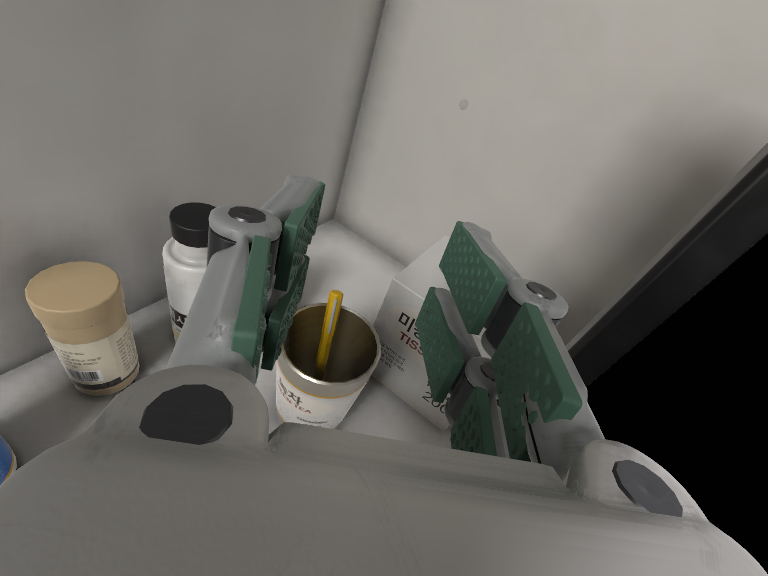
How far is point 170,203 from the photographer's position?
0.310 metres

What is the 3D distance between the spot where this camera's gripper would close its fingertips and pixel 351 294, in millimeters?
324

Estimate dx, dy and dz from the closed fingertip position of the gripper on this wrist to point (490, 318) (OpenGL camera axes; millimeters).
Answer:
(36, -12, 19)

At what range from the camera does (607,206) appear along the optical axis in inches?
14.08

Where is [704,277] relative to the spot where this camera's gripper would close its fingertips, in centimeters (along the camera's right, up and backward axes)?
(12.9, 0.2, -1.0)

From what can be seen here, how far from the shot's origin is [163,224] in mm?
316

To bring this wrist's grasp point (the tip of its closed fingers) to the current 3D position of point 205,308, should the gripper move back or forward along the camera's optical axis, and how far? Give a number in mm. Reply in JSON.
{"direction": "back", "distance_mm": 70}

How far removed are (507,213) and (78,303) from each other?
39.7cm

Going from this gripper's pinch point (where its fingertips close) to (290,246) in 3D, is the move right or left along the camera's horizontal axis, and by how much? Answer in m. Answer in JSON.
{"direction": "left", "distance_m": 0.021}

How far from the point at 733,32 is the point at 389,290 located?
0.323 meters

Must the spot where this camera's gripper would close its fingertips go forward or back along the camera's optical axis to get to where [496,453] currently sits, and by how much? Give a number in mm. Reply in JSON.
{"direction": "back", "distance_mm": 45}

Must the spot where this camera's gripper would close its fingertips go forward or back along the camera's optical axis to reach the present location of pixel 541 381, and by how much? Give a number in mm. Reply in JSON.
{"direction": "back", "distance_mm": 62}

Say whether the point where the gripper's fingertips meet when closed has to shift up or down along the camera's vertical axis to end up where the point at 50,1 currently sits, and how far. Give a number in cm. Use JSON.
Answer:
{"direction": "up", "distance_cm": 14.6}

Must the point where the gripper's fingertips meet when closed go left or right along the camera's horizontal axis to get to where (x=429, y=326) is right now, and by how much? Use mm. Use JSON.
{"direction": "right", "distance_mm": 21}

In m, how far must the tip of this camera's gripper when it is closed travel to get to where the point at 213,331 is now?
0.081

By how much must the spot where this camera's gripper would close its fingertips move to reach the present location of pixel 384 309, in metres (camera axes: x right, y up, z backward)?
(0.004, -0.022, -0.188)

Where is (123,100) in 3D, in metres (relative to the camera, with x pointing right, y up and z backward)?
(-0.173, 0.125, -0.237)

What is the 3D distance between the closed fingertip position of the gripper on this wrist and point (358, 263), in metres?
0.374

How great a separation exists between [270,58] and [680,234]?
1.073 feet

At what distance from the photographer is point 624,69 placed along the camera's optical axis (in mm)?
306
